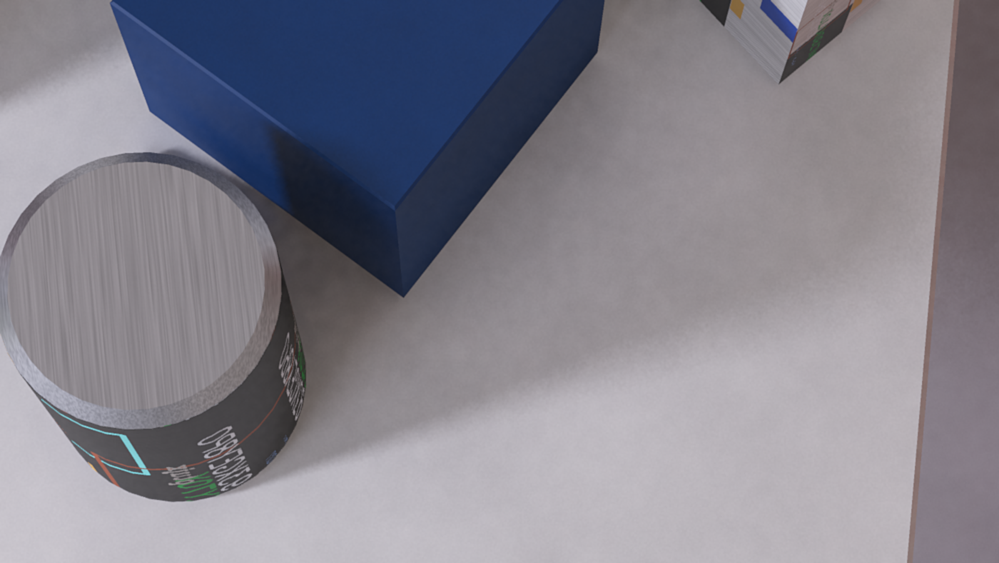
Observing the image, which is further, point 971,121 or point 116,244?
point 971,121

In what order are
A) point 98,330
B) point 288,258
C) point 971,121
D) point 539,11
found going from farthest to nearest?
point 971,121 > point 288,258 > point 539,11 > point 98,330

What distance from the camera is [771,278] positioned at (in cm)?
76.2

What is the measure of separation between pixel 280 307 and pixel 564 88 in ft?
0.52

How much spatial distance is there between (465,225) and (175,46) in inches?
4.81

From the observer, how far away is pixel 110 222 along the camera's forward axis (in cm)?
65.0

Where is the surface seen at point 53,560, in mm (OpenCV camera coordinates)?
(-131, 82, 737)

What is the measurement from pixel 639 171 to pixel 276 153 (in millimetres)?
123

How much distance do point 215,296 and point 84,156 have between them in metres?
0.14

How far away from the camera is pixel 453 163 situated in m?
0.70

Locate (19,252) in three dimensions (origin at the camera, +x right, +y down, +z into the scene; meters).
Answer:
(-0.123, -0.007, 0.647)

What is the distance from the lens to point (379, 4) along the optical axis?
0.69 meters

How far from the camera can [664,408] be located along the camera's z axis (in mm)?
751

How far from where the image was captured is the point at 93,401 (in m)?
0.64

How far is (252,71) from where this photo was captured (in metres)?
0.68

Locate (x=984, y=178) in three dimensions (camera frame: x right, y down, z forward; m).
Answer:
(0.280, -0.060, 1.455)

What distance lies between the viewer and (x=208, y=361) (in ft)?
2.10

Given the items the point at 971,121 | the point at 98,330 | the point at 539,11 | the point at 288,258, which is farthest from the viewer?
the point at 971,121

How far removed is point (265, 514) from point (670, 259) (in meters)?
0.14

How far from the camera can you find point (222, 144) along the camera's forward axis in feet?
2.44

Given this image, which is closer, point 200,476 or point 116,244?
point 116,244

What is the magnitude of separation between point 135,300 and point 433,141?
3.64 inches

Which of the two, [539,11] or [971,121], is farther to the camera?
[971,121]
